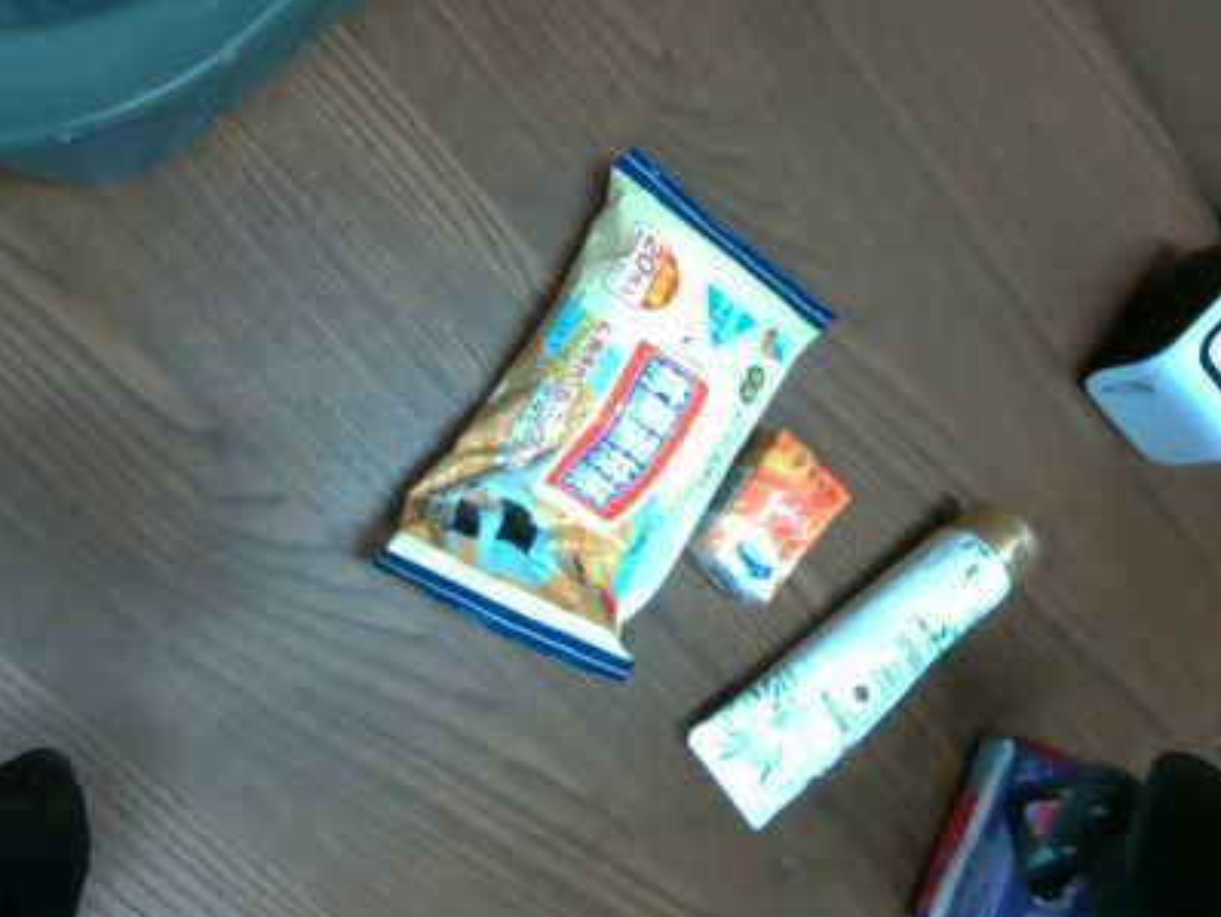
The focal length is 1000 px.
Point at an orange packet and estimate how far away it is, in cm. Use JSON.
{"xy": [780, 504], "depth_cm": 49.7}
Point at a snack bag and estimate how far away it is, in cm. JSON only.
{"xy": [556, 510], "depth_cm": 46.3}
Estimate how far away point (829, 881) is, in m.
0.55
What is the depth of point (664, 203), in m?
0.47
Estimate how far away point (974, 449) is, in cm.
57.6
